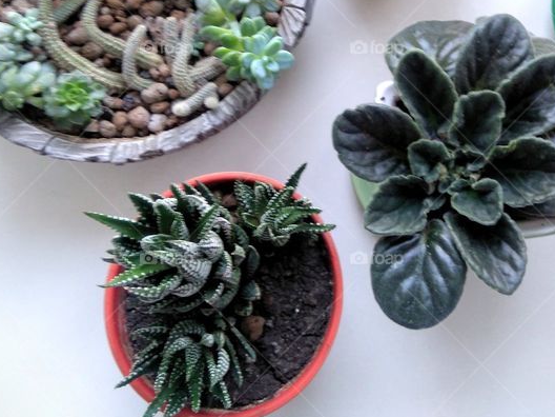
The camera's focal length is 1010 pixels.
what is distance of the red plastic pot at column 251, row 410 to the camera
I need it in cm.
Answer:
Roughly 47.1 cm from the viewpoint.
